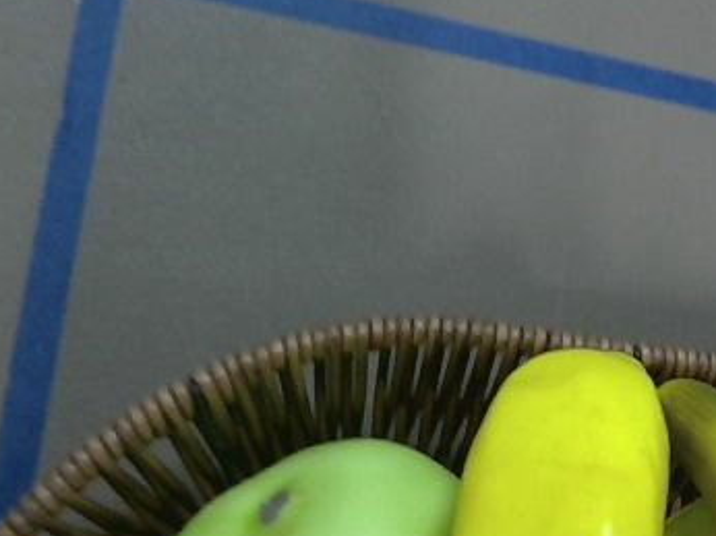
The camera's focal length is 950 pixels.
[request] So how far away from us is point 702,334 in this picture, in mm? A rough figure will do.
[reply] 277
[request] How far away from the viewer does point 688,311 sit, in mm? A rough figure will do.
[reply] 276
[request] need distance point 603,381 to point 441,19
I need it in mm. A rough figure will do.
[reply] 141
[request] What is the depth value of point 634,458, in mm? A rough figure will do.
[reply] 154
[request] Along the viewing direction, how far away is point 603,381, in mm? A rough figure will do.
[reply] 165
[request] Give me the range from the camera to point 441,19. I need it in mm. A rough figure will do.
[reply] 271
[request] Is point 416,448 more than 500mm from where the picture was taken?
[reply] No
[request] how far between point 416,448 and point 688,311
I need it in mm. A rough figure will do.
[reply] 99
